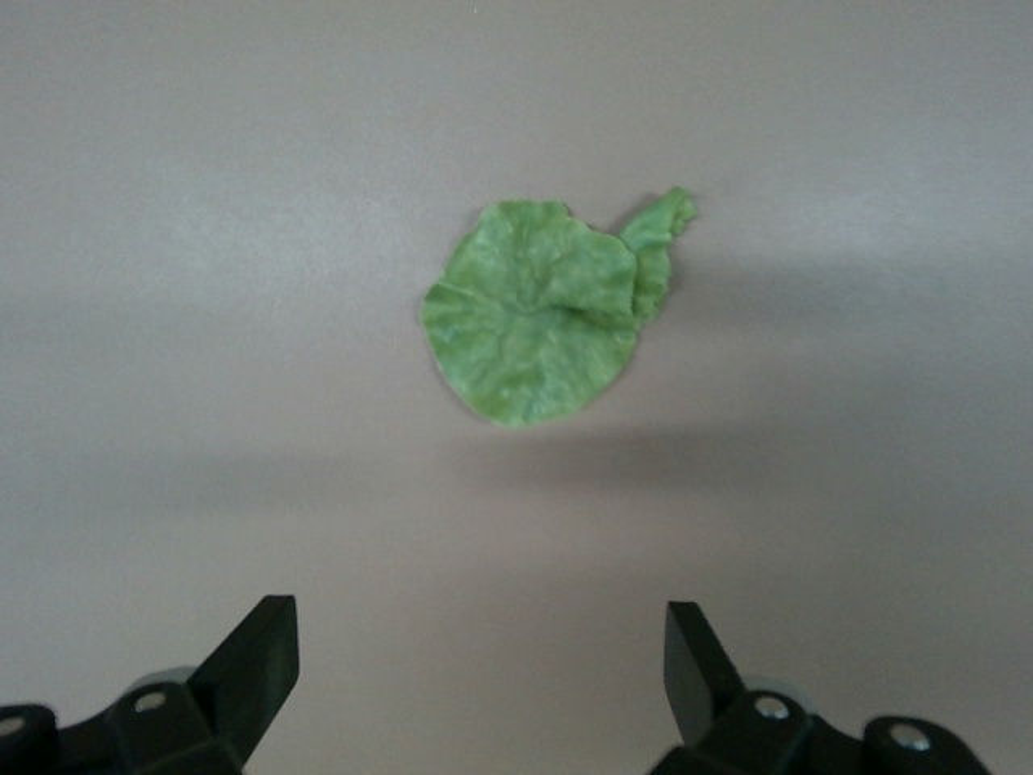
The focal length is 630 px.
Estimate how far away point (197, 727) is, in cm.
10.4
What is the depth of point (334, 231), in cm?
32.0
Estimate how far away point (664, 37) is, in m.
0.301
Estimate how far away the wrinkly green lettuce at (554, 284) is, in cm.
32.0
